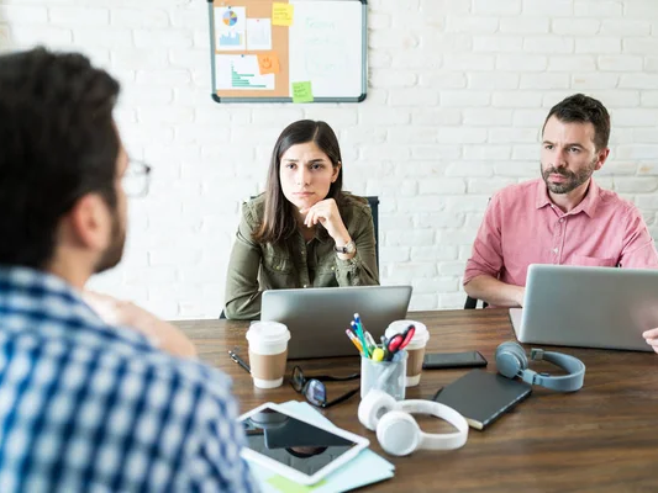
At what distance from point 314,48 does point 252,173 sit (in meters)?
0.57

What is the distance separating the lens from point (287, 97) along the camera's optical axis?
8.03 ft

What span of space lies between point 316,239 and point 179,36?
44.3 inches

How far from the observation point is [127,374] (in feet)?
1.59

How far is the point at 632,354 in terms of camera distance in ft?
4.34

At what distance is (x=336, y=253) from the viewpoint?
1767mm

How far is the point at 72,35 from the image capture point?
2311mm

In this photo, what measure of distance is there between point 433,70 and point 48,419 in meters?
2.34

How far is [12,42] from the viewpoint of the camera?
2.29m

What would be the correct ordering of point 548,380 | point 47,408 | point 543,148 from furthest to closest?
point 543,148 → point 548,380 → point 47,408

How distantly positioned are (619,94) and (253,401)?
90.0 inches

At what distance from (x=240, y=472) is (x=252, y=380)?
584mm

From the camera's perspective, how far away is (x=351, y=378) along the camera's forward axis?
118cm

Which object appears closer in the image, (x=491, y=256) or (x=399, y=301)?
(x=399, y=301)

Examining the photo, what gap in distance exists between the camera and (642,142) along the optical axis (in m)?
2.68

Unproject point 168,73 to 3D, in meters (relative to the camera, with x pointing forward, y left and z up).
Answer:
(2.39, 0.65, 0.70)

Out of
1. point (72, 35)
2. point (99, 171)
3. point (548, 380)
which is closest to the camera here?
point (99, 171)

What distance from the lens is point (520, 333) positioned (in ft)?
4.49

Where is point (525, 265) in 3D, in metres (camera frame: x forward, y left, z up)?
(1.98, -0.65, -0.06)

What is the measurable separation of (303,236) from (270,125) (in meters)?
0.83

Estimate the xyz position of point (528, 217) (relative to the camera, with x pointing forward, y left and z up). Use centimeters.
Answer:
(199, -67, 10)

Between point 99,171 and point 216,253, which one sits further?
point 216,253
